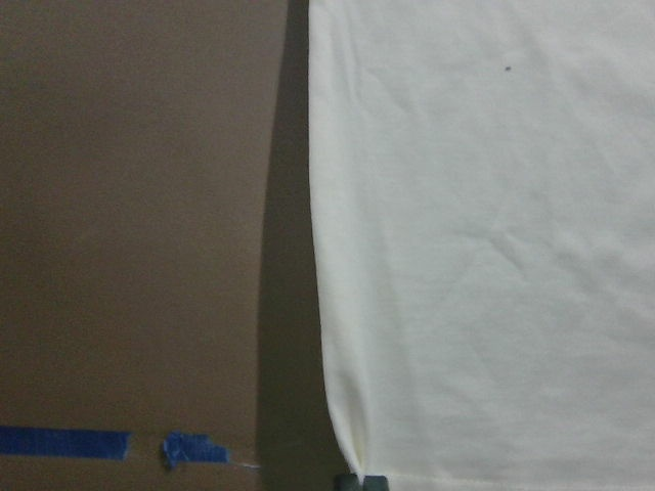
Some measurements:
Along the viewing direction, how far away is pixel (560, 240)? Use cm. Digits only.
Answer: 21
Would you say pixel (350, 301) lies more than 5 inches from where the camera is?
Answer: Yes
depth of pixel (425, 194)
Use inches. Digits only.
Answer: 8
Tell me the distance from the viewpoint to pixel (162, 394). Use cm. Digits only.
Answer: 18
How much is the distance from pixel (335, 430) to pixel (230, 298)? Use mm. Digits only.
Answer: 65
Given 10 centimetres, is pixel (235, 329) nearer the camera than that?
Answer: No
